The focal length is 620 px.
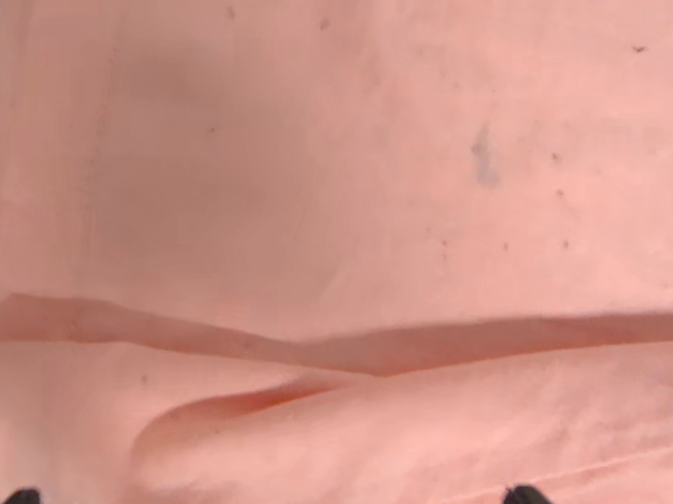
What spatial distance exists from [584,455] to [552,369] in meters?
0.024

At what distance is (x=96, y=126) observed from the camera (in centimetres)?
14.0

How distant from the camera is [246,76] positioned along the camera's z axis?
14.7 centimetres

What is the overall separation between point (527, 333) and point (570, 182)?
3.9 centimetres

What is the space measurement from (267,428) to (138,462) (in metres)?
0.032

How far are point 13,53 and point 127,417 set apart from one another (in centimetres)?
8.5

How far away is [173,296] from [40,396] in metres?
0.038

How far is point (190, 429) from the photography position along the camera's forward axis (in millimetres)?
155

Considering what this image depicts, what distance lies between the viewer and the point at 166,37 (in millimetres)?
141

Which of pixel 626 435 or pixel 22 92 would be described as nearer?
pixel 22 92

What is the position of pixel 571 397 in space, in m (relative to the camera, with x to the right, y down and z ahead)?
(0.061, 0.035, 0.177)

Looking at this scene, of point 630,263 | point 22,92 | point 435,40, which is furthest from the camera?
point 630,263

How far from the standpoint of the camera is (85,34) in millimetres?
137

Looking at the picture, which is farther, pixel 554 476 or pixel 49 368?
pixel 554 476

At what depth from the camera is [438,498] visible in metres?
0.174

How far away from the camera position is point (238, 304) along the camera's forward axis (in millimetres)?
154

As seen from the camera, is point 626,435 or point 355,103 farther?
point 626,435

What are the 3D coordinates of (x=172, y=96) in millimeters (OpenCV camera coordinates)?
(-40, -35, 143)

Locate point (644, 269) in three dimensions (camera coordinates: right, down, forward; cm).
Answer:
(8.3, 0.3, 18.1)

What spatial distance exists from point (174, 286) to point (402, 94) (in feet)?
0.238

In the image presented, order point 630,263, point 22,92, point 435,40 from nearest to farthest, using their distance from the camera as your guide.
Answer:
point 22,92
point 435,40
point 630,263

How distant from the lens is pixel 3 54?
0.133 meters

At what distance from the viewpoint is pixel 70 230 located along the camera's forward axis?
5.59 inches
